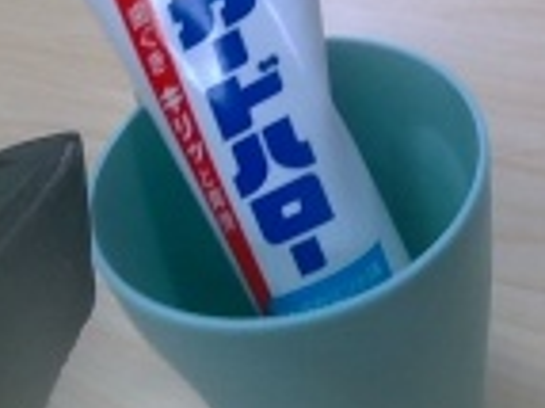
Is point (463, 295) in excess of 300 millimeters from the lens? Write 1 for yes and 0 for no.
0

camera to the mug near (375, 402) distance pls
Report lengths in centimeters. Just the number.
17.1

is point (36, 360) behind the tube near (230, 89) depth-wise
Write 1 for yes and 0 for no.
0

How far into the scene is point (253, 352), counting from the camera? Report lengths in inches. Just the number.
6.1

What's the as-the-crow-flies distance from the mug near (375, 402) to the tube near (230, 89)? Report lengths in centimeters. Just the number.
7.2

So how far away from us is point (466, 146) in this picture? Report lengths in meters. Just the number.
0.181

